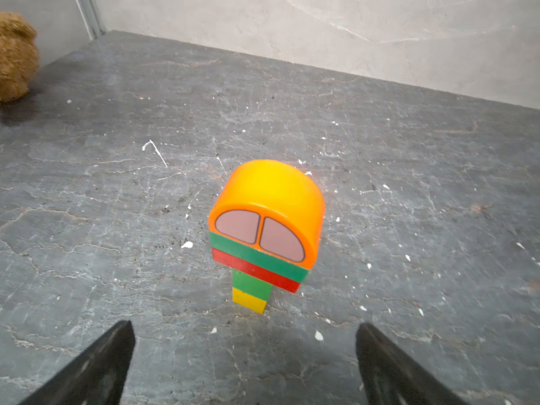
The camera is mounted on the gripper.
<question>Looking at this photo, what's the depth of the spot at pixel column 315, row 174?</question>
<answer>13.7 inches</answer>
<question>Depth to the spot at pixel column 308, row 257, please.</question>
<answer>4.8 inches</answer>
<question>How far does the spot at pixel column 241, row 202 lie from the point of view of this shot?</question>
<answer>4.3 inches</answer>
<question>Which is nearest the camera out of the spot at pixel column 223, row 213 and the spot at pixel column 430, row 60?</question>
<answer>the spot at pixel column 223, row 213</answer>
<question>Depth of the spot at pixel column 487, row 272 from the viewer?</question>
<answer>11.3 inches</answer>
